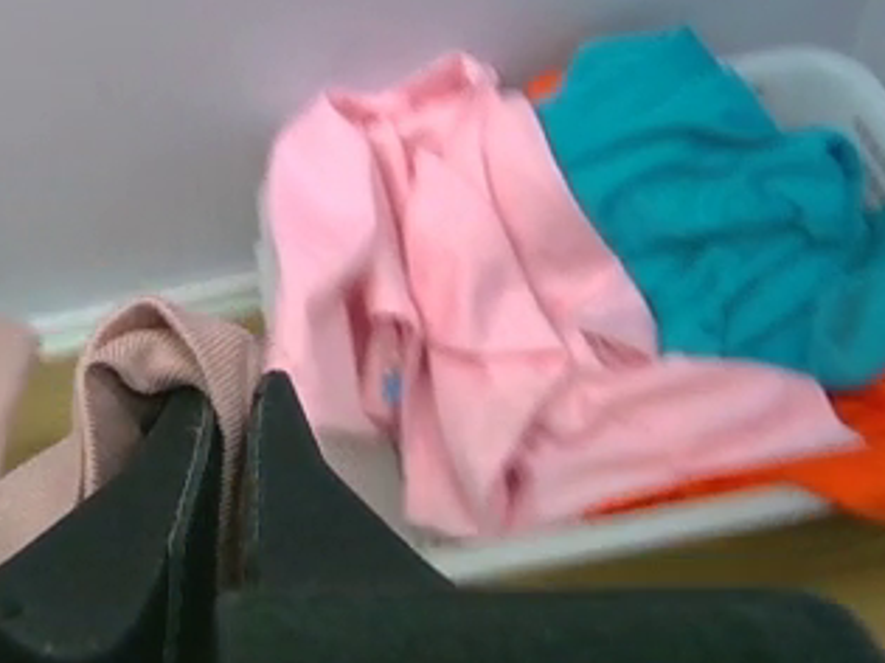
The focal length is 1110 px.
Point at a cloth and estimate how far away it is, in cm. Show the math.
Location: (740, 228)
Opposite edges: (700, 352), (814, 130)
Apparent span = sqrt((814 - 700)^2 + (352 - 130)^2) = 250 px
Actual span: about 12.9 cm
Depth = focal length * actual span / apparent span = 1110 * 12.9 / 250 = 57.3 cm
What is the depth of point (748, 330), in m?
0.56
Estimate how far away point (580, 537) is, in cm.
47.3
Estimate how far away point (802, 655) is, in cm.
3.3
